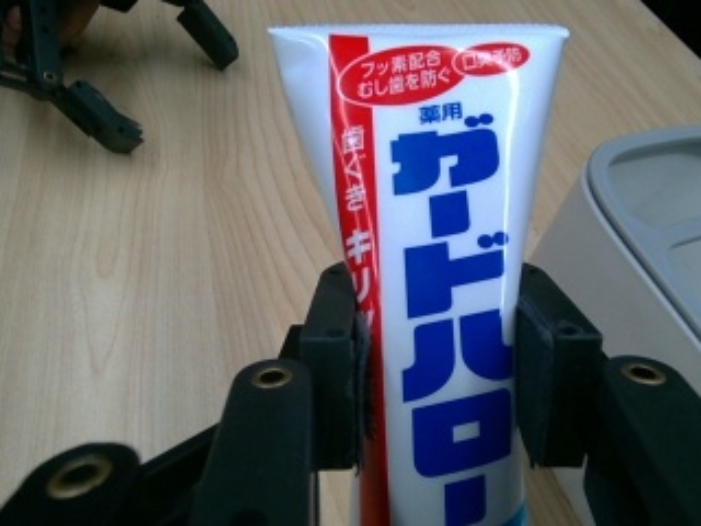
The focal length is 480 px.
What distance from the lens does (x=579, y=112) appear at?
0.34 m

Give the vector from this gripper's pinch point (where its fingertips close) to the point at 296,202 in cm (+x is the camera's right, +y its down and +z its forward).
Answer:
(-4.8, -4.0, 15.7)

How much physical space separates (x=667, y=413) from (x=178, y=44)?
1.194 ft

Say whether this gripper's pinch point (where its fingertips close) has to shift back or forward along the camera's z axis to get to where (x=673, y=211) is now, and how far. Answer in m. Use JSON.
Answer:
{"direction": "forward", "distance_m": 0.050}

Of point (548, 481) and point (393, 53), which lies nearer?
point (393, 53)

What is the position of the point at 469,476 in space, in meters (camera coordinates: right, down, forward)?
(0.022, 0.039, 0.085)

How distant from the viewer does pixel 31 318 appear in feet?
0.72

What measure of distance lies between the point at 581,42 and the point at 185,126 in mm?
329

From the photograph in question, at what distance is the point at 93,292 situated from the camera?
0.23m

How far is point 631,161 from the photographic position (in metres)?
0.14

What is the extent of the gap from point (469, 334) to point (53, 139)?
28.5 centimetres

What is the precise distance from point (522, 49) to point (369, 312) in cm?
5.0

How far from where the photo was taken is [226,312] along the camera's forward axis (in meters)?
0.23

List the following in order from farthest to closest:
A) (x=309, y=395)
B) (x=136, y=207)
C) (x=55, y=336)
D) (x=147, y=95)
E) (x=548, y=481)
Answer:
(x=147, y=95), (x=136, y=207), (x=55, y=336), (x=548, y=481), (x=309, y=395)

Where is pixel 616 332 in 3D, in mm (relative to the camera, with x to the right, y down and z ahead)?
(79, 21, 135)

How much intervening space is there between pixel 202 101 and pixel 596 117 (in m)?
0.28

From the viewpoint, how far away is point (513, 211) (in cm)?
7.8

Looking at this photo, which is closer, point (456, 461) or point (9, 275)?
point (456, 461)

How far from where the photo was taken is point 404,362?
0.08 m

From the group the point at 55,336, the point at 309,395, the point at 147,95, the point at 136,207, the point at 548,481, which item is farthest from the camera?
the point at 147,95

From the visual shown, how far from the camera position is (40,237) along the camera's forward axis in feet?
0.80

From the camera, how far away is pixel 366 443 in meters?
0.09

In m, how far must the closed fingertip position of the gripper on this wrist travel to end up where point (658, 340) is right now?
0.07

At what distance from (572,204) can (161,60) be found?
0.963 ft

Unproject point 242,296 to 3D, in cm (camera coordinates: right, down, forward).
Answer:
(-5.1, 1.6, 23.3)

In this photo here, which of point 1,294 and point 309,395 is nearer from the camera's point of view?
point 309,395

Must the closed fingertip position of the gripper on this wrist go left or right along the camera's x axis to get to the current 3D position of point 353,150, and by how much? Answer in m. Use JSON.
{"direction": "left", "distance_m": 0.018}
